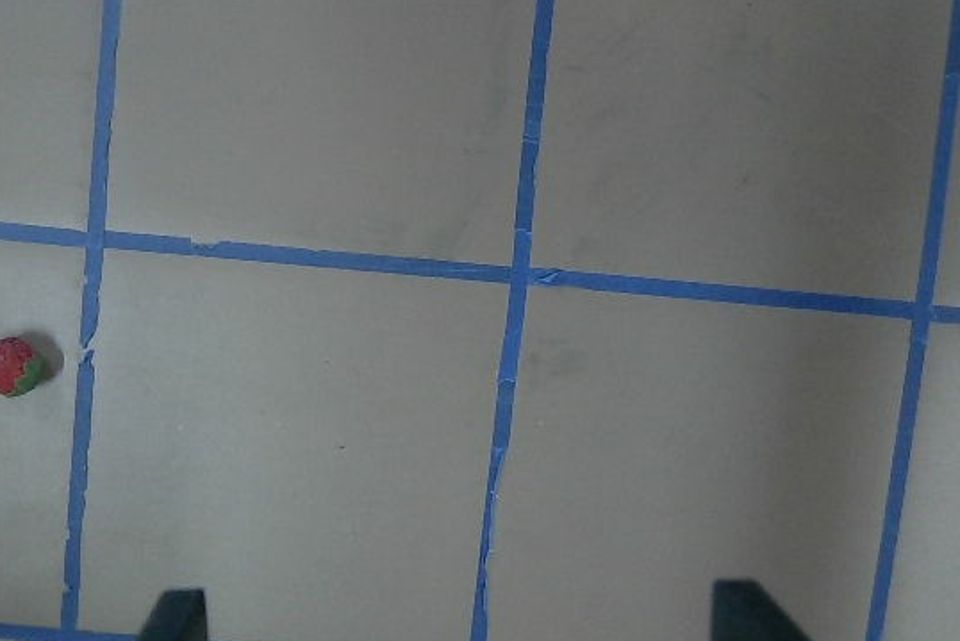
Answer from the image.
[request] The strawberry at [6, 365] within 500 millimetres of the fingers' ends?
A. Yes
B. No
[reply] A.
